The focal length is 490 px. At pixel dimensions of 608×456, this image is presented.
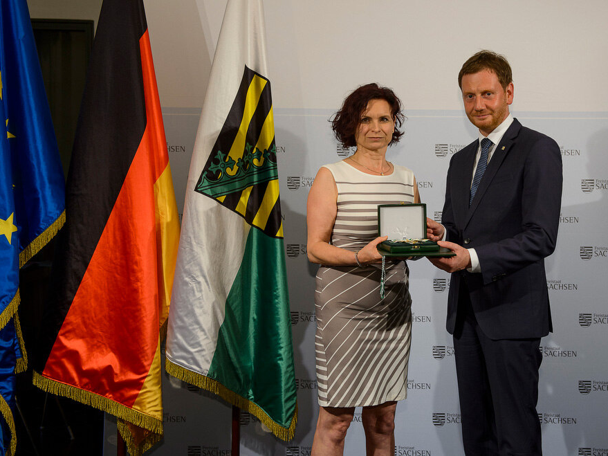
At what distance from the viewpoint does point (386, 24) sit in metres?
2.87

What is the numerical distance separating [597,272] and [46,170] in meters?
3.01

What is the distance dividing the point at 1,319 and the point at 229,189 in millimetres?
1060

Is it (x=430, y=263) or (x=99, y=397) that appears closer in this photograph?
(x=99, y=397)

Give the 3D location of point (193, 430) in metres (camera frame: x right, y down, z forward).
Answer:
(-0.64, 1.18, 2.85)

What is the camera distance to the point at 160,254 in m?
2.21

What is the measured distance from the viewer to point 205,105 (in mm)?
2189

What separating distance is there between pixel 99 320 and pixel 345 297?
105 centimetres

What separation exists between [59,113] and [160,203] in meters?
1.90

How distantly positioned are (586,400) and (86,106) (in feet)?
10.3

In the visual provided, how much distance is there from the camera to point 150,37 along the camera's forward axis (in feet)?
9.18

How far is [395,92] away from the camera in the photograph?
9.56ft

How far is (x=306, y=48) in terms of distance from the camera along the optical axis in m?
2.84

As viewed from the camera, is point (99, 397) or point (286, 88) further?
point (286, 88)

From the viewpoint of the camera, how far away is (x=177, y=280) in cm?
212

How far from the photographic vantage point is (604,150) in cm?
293

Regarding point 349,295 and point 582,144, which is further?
point 582,144

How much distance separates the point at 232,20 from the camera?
7.22 ft

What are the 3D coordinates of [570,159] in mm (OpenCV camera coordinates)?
(1576, -405, 2934)

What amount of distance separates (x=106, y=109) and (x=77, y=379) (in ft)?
3.75

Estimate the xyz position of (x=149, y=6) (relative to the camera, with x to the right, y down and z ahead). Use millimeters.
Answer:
(-879, -1255, 2774)
